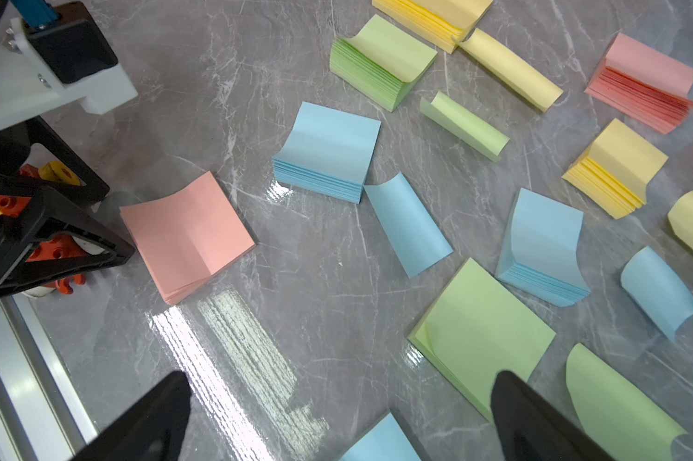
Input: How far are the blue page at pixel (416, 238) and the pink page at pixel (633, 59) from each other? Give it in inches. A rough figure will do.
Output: 11 in
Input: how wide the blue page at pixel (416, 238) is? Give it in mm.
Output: 38 mm
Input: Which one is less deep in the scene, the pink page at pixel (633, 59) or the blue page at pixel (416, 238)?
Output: The blue page
